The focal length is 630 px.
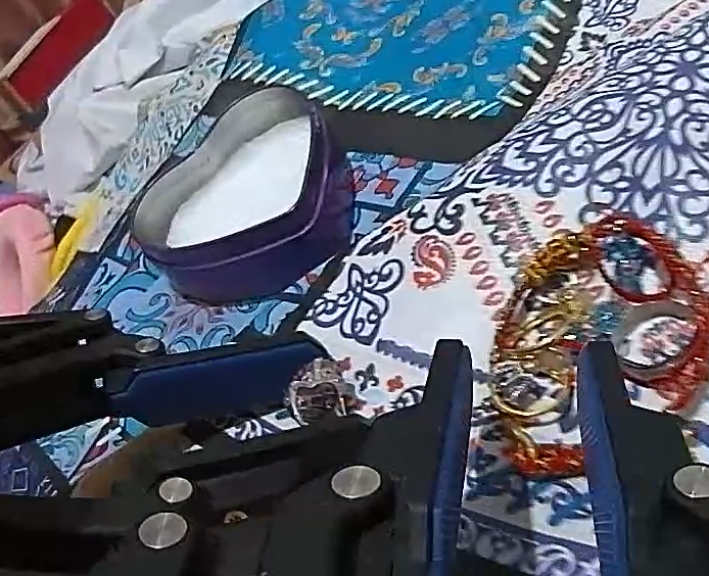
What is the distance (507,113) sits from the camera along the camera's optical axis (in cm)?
26.0

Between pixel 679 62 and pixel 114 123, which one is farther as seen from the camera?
pixel 114 123

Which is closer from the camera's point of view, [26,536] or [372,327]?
[26,536]

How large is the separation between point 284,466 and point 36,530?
0.187ft

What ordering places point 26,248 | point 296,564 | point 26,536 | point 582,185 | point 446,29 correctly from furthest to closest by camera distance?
point 26,248 → point 446,29 → point 582,185 → point 26,536 → point 296,564

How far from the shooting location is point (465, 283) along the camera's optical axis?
17.3 centimetres

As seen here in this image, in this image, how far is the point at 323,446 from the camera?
136 millimetres

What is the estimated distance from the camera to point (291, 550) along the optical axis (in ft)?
0.239

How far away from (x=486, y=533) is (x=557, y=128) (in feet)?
0.399

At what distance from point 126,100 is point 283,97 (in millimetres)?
581

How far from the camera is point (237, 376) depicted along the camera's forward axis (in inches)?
6.43

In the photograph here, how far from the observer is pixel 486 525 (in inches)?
4.81

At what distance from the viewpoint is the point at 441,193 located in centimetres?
19.3

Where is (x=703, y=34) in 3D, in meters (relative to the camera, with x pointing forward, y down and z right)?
(0.172, -0.083, 0.112)

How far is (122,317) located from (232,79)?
15.8 centimetres

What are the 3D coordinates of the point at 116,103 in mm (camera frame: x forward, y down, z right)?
(787, -231, -331)

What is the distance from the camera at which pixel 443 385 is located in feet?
0.339
